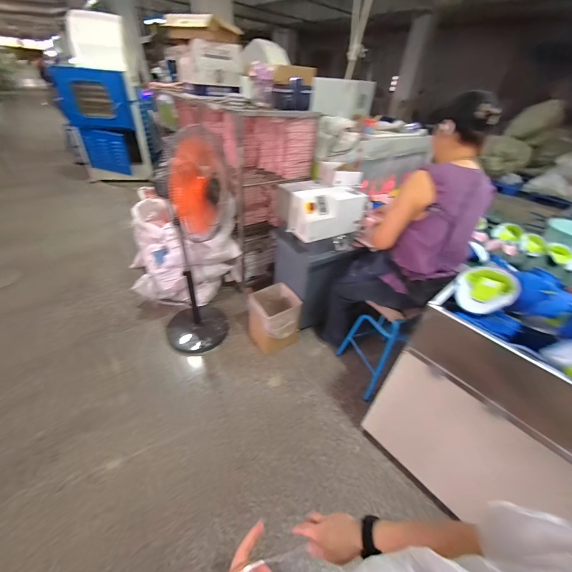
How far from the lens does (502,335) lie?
2.676ft

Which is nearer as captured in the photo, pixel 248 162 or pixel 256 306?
pixel 256 306

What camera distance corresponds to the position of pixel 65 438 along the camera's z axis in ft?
4.25

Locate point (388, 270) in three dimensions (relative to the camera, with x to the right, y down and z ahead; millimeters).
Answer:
(509, -76, 1298)

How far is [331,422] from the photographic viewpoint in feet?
4.62

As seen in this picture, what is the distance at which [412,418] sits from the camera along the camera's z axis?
120.3 centimetres

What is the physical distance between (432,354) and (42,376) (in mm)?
2076

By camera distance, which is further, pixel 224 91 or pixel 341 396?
pixel 224 91

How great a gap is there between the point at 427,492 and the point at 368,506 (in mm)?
279

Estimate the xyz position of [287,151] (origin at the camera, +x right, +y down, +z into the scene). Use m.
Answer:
(0.007, -0.927, 1.789)

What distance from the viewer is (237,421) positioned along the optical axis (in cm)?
139.0

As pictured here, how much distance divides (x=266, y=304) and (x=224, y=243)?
544mm

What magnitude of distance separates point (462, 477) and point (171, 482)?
4.095ft

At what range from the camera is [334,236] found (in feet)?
4.85

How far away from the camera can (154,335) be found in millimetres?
1791

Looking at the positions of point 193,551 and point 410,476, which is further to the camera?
point 410,476

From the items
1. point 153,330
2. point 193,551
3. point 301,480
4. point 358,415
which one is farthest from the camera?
point 153,330

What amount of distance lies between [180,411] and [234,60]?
89.32 inches

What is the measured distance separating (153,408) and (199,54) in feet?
7.20

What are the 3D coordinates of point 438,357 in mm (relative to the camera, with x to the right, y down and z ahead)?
(676, 319, 1154)

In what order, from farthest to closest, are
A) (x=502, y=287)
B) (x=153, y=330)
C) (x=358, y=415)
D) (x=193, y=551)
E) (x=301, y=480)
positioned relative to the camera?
(x=153, y=330)
(x=358, y=415)
(x=301, y=480)
(x=193, y=551)
(x=502, y=287)

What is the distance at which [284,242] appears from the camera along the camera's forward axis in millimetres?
1643

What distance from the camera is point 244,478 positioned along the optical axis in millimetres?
1201
